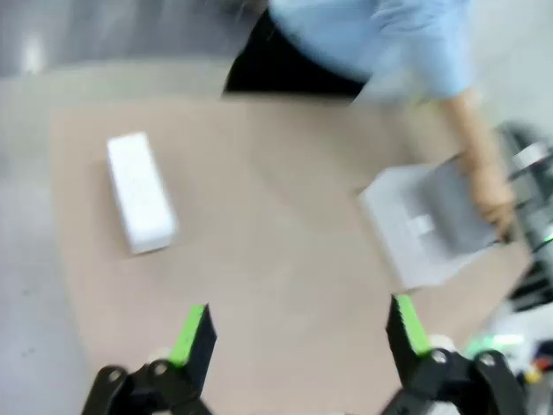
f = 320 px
Guess how far the spot at (549, 195) is from the lens. [inches] Just the number. 61.2
Which is further off, the spot at (46, 72) or the white box at (140, 193)? spot at (46, 72)
nearer the camera? the spot at (41, 360) or the spot at (306, 329) spot at (306, 329)
Which is farther away in this picture, the spot at (88, 314) or the spot at (61, 333)? spot at (61, 333)
Range to the spot at (121, 199), in inches? Just the number. 12.8
If I drew a straight line from the white box at (140, 193) to the spot at (41, 360), how long would it be, in inches? Just the number. 41.0
Checking: how far is the spot at (61, 333) from the spot at (549, 195), in inches? Just the number. 107.2
